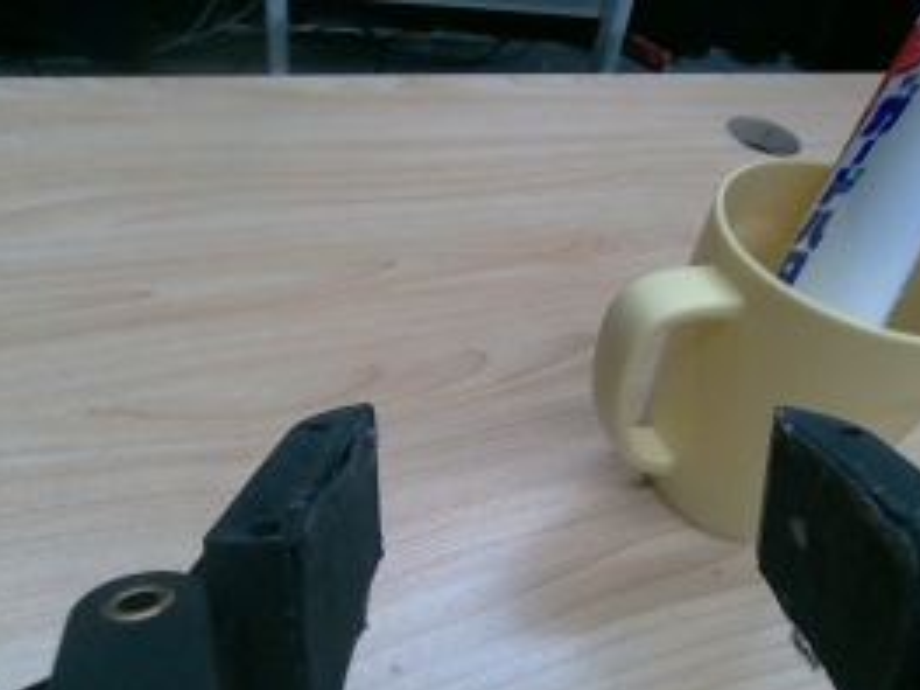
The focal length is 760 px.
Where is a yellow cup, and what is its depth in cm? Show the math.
Location: (764, 352)
Endpoints: (697, 250), (898, 440)
Size in pixels = sqrt((898 - 697)**2 + (440 - 250)**2) = 277 px
Physical size ~ 8.0 cm
Depth = focal length * physical size / size in pixels = 760 * 8.0 / 277 = 21.9 cm
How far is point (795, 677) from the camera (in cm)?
23.1
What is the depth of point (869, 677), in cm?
7.7
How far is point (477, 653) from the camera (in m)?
0.22
